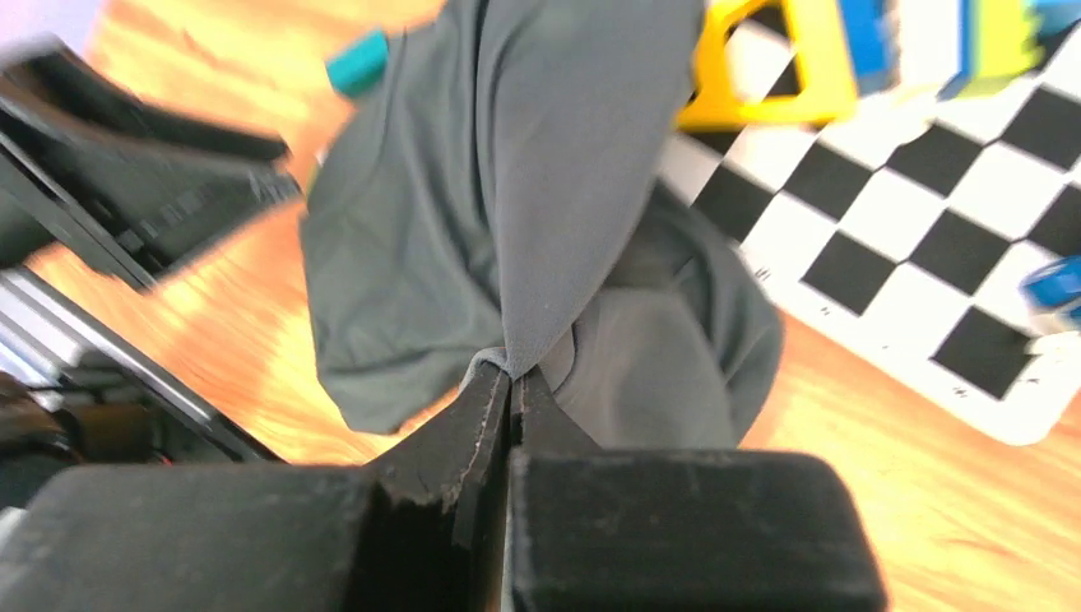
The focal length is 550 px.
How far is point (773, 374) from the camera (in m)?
0.296
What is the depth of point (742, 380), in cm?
29.7
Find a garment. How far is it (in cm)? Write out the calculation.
Position in the image: (463, 196)
Endpoints: (302, 223), (708, 223)
Apparent size = 708 − 302 = 406 px
True size ≈ 27.3 cm
Depth = focal length × true size / apparent size = 550 × 27.3 / 406 = 37.0 cm
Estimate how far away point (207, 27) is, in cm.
46.2
